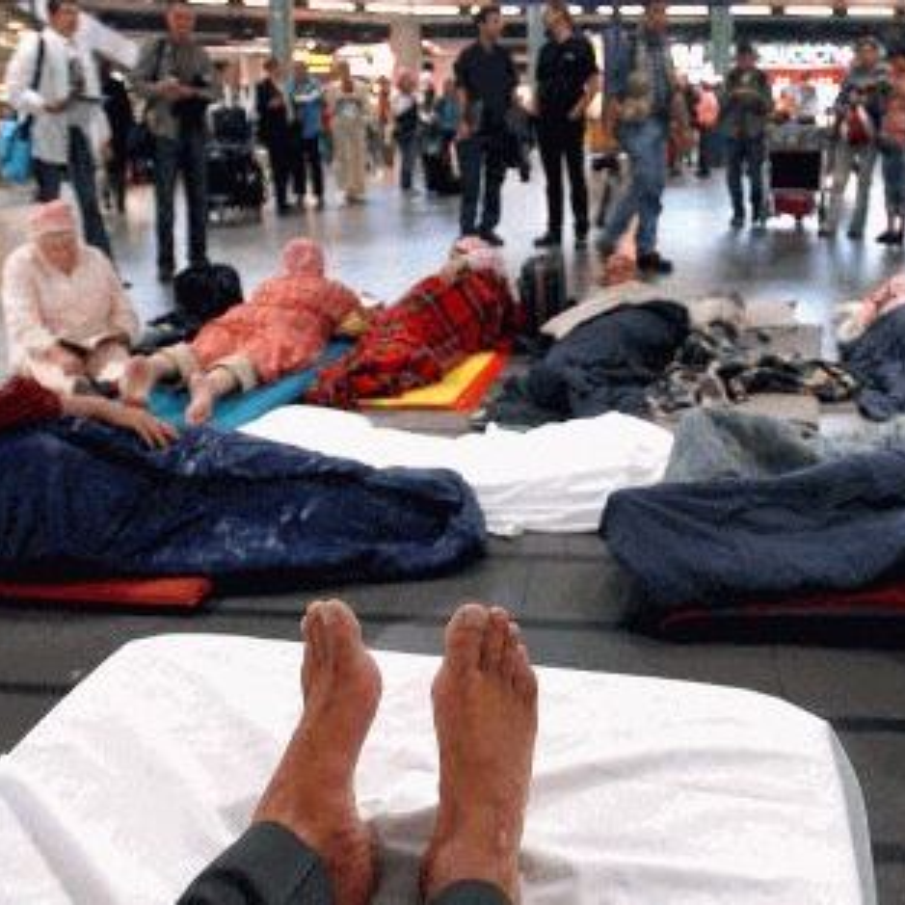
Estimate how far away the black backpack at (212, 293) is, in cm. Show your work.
Edges: (172, 293), (243, 293)
True size ≈ 33.5 cm
Size in pixels = 243 - 172 = 71 px
Focal length ≈ 1100 px
Distance from the camera = focal length · true size / size in pixels = 1100 · 33.5 / 71 = 519.0 cm
